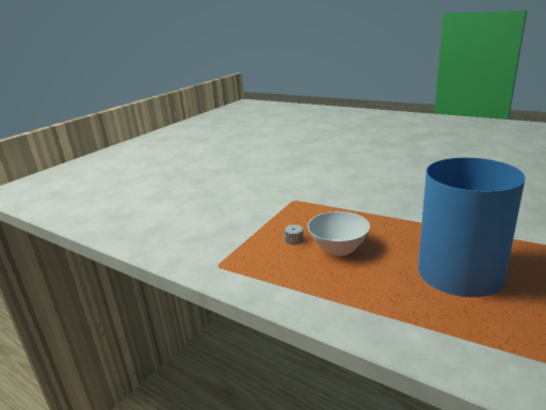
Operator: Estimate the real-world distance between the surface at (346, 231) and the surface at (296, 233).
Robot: 82 millimeters
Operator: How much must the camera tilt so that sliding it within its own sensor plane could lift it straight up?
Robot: 26 deg
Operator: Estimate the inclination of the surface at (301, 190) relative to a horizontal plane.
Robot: 0 deg
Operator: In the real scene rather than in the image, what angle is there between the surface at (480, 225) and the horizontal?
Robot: 90 deg
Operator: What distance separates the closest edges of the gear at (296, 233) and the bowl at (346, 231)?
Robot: 18 millimeters
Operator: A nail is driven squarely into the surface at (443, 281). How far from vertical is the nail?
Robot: 90 deg
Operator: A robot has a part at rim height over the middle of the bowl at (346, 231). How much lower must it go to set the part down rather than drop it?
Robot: 39 millimeters
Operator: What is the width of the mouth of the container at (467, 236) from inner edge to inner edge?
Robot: 111 millimeters
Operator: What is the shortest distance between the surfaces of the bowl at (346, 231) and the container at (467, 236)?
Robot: 75 millimeters
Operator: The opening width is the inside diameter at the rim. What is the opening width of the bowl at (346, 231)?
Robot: 93 millimeters
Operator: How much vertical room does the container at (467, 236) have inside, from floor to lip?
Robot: 144 millimeters
